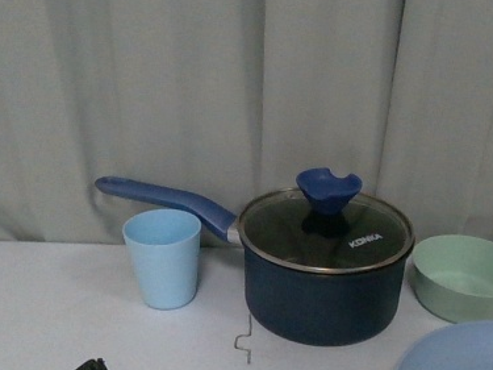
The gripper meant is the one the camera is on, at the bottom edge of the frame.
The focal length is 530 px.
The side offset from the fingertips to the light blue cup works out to 11.5 cm left.
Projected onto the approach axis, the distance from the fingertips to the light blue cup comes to 35.3 cm.
